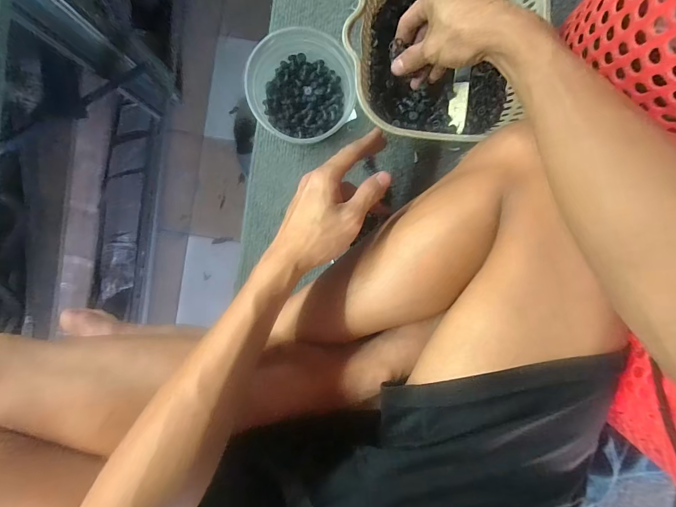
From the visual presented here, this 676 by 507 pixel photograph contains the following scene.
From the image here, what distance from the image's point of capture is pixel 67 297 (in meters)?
1.200

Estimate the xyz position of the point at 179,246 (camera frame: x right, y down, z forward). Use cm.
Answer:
(-62.1, -3.0, 139.8)

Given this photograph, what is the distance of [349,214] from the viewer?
320 millimetres

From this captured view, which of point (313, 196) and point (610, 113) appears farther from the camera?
point (313, 196)

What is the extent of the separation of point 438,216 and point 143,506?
0.306m

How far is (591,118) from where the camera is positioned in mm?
234

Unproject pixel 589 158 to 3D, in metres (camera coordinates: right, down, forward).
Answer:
(0.161, -0.061, 0.232)

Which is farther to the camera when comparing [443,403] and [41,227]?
[41,227]

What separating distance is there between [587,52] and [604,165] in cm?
19.5

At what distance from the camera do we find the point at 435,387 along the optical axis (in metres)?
0.332

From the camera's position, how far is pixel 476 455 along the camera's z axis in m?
0.328

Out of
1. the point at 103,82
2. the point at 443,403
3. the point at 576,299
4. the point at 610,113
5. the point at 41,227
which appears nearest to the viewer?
the point at 610,113

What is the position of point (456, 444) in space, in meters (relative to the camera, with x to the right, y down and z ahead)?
(0.107, 0.172, 0.333)

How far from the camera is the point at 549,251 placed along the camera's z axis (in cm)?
29.1

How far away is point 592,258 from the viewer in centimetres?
24.4

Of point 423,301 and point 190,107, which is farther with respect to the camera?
point 190,107

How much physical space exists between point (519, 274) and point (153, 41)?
4.265 feet

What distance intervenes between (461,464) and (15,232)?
3.338 feet

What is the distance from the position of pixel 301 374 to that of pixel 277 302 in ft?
0.373

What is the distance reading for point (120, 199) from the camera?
1.218 metres

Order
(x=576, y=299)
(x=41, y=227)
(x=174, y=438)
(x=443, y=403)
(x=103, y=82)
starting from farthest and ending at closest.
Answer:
1. (x=103, y=82)
2. (x=41, y=227)
3. (x=443, y=403)
4. (x=576, y=299)
5. (x=174, y=438)

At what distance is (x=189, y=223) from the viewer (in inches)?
55.51

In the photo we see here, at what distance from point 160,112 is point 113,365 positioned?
1.180 m
